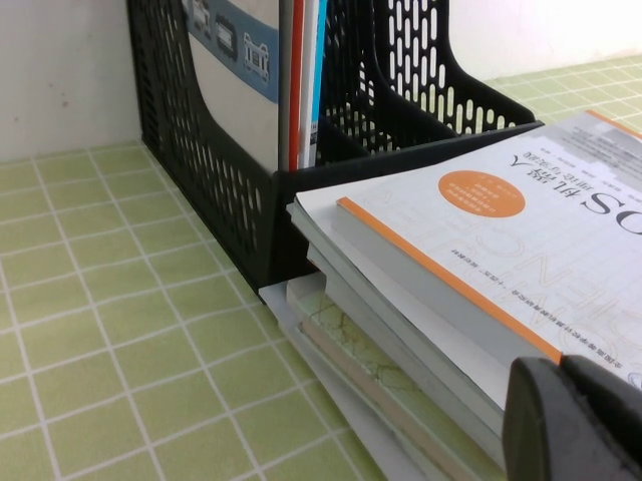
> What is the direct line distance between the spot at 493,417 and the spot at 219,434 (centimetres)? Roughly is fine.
16
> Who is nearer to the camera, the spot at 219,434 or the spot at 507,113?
spot at 219,434
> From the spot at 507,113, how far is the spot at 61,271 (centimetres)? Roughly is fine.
39
